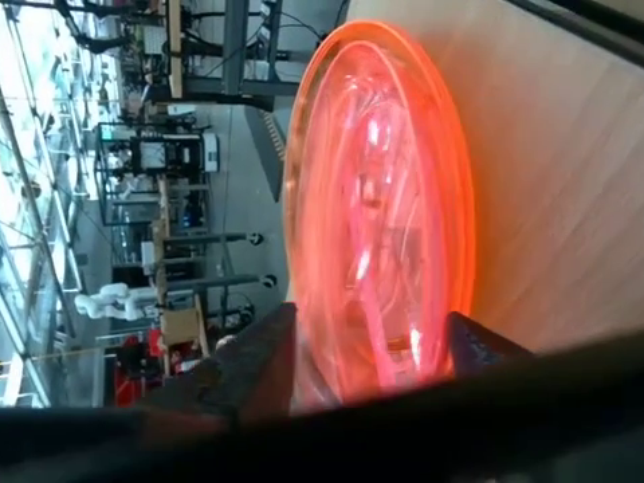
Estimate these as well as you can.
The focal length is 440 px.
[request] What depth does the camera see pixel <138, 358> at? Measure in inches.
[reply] About 154.4 in.
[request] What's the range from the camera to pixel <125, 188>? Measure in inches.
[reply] Around 190.8 in.
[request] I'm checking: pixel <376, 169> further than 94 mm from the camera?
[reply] Yes.
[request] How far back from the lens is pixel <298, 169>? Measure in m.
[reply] Roughly 0.233 m from the viewpoint.
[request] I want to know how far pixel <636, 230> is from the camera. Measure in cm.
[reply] The depth is 9.3 cm.
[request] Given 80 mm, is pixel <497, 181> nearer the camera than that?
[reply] No.
